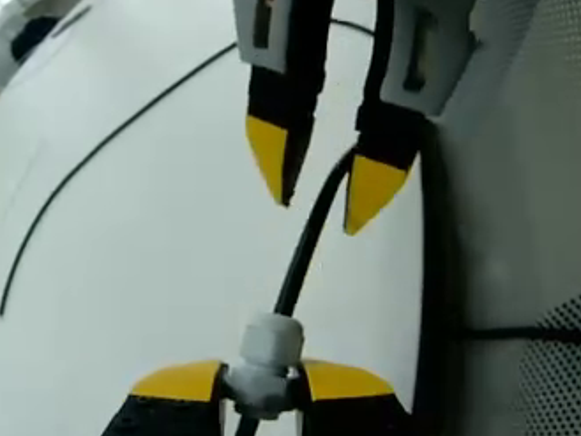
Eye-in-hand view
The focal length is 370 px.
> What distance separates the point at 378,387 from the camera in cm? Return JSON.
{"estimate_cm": 8.9}
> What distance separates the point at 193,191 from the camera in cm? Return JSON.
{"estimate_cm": 33.2}
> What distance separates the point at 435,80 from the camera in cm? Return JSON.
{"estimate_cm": 10.3}
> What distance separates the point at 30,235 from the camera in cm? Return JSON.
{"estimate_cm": 39.6}
